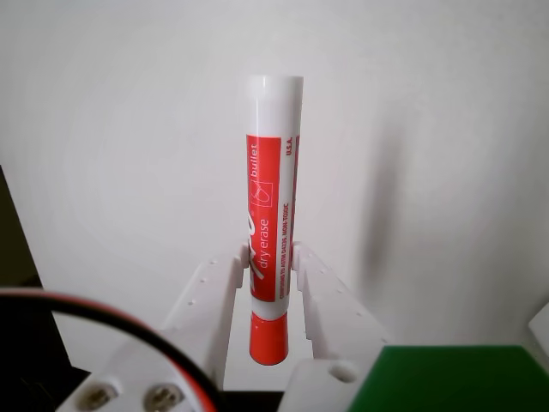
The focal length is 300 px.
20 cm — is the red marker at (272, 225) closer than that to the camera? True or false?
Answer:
true
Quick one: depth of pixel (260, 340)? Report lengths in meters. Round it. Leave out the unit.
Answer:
0.16
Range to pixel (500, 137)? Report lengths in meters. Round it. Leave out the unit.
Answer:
0.18
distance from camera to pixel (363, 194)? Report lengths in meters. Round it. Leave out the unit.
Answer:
0.22
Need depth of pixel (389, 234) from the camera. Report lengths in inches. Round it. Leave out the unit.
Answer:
9
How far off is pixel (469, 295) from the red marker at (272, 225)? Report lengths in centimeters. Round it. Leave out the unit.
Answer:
18
